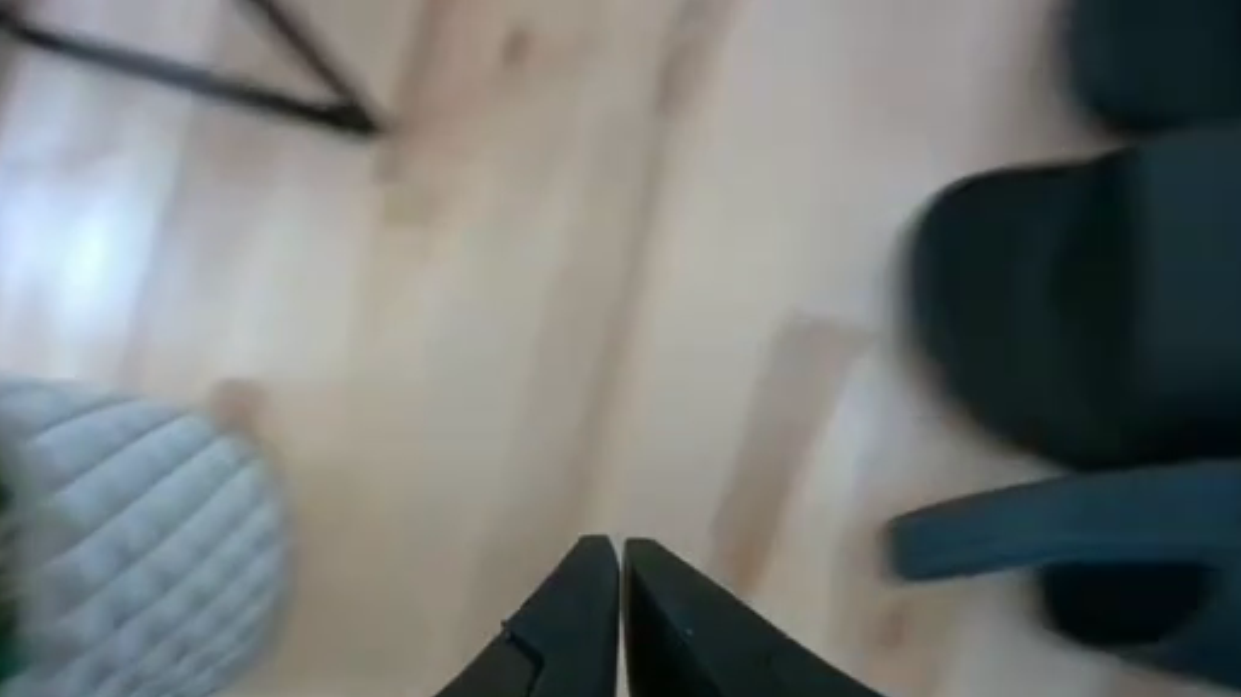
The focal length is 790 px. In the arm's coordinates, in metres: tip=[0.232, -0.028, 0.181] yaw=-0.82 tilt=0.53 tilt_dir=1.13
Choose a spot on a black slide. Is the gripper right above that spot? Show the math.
Black slide: pixel (1111, 272)
Going straight down, the gripper lands at: (680, 555)
Gap right in the picture ≈ 0.136 m
Gap up in the picture ≈ 0.088 m
Picture right, in the arm's axes = (cos(yaw), sin(yaw)) = (cos(-0.82), sin(-0.82)) = (0.682, -0.731)
Picture up, in the arm's axes = (-sin(yaw), cos(yaw)) = (0.731, 0.682)
Move = gap right × picture right + gap up × picture up = 0.136 × (0.682, -0.731) + 0.088 × (0.731, 0.682) = (0.157, -0.039) m
Goal = tip + move = (0.232, -0.028) + (0.157, -0.039) = (0.389, -0.067) m
Distance to move = √(0.157² + (-0.039)²) = 0.162 m
Lined up (within 0.02 m)? 0.162 ≥ 0.02, so no
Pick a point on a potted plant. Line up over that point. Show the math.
Potted plant: pixel (25, 574)
Going straight down, the gripper lands at: (680, 555)
Gap right in the picture ≈ -0.172 m
Gap up in the picture ≈ -0.005 m
Picture right, in the arm's axes = (cos(yaw), sin(yaw)) = (cos(-0.82), sin(-0.82)) = (0.682, -0.731)
Picture up, in the arm's axes = (-sin(yaw), cos(yaw)) = (0.731, 0.682)
Move = gap right × picture right + gap up × picture up = -0.172 × (0.682, -0.731) + (-0.005) × (0.731, 0.682) = (-0.121, 0.122) m
Goal = tip + move = (0.232, -0.028) + (-0.121, 0.122) = (0.111, 0.094) m
Distance to move = √((-0.121)² + 0.122²) = 0.172 m
Lined up before the move (within 0.02 m)? 0.172 ≥ 0.02, so no
